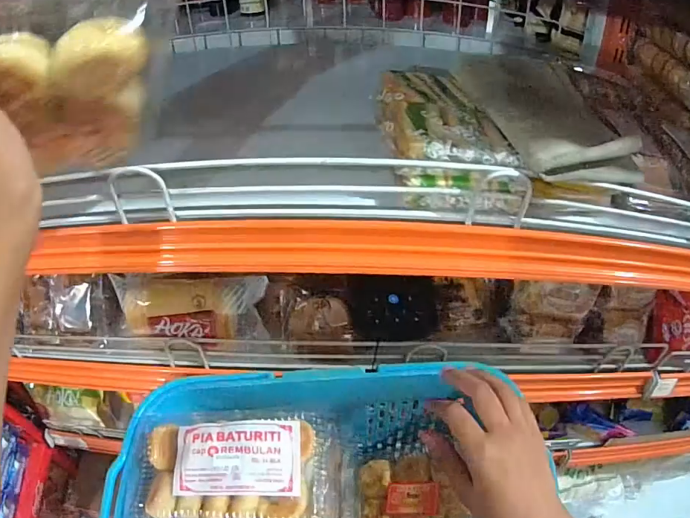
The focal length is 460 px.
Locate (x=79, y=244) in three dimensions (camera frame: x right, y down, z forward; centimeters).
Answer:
(-18.9, -1.5, 29.0)

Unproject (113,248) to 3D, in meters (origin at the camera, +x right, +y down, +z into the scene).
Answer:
(-0.163, -0.011, 0.296)

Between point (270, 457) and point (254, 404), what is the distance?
0.292 ft

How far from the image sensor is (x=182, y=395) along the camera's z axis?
0.403m

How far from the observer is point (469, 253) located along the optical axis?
33.0cm

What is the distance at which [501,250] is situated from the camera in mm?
329

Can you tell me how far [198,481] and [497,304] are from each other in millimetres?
348

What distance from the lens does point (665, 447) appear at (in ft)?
2.253

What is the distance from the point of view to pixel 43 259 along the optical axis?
0.290 metres

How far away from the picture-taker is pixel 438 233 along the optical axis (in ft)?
1.035

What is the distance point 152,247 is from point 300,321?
0.574 feet

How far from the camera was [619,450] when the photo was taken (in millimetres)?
662

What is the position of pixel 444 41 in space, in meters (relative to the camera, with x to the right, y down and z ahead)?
(0.151, -0.309, 0.589)

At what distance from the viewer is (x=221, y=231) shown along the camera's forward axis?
1.004ft

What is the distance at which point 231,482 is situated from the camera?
1.036 feet
